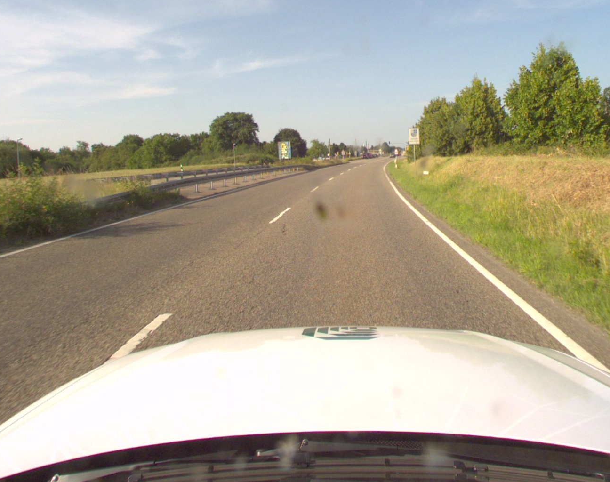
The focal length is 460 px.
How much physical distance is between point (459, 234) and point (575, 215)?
207 centimetres

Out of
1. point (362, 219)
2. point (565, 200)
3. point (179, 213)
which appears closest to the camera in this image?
point (565, 200)

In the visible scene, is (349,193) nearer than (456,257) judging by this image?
No

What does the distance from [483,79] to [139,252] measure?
102 ft

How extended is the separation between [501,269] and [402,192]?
12.1 meters

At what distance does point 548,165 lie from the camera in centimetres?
1042

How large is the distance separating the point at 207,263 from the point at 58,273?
1919 mm

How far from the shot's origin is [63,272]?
21.5 feet

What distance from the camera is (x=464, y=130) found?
31.2m

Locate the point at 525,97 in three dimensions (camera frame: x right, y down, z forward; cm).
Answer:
(897, -567, 1725)

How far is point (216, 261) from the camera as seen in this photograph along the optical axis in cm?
687

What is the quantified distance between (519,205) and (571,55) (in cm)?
1215

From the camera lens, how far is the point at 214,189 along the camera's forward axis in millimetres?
21821

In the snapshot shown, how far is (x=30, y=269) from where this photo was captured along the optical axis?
265 inches

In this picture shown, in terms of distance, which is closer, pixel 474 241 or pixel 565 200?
pixel 474 241

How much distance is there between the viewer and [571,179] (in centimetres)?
890

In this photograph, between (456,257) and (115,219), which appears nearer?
(456,257)

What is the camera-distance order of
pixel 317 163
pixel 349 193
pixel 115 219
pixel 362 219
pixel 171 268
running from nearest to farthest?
pixel 171 268
pixel 362 219
pixel 115 219
pixel 349 193
pixel 317 163

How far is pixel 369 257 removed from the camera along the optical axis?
22.5 feet

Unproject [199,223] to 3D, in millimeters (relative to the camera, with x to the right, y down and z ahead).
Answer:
(-2400, -456, 10812)

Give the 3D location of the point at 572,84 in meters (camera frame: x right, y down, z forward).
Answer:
(10.58, -6.00, 16.55)

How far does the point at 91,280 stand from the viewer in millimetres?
6038

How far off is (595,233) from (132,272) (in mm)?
6409
